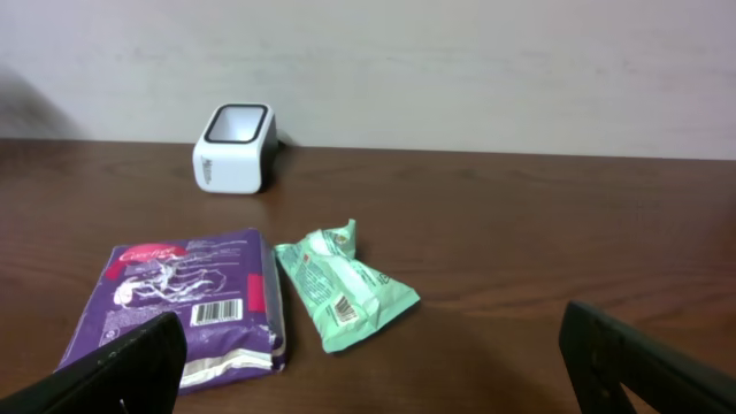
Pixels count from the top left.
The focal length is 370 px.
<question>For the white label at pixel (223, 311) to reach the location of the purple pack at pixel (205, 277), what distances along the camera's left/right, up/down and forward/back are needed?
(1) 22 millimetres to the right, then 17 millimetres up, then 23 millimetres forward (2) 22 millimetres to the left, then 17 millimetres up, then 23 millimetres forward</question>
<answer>(2) 22 millimetres to the left, then 17 millimetres up, then 23 millimetres forward</answer>
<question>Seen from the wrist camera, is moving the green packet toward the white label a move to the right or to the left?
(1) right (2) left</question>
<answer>(2) left</answer>
